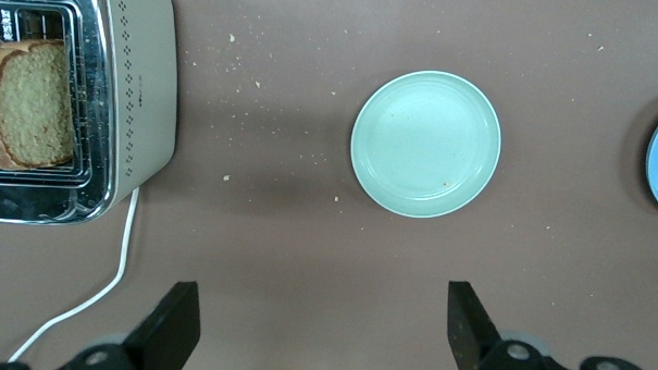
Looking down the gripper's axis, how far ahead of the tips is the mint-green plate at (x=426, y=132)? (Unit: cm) about 40.2 cm
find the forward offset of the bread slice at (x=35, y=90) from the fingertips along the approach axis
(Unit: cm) about 18.6 cm
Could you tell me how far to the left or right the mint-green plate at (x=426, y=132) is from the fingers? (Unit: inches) right by 4.3 in
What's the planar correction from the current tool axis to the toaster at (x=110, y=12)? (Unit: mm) left by 197 mm, up by 146 mm
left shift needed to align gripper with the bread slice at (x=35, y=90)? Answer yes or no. yes
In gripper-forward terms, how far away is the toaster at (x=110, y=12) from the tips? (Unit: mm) about 208 mm
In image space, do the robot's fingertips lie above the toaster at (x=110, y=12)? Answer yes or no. no
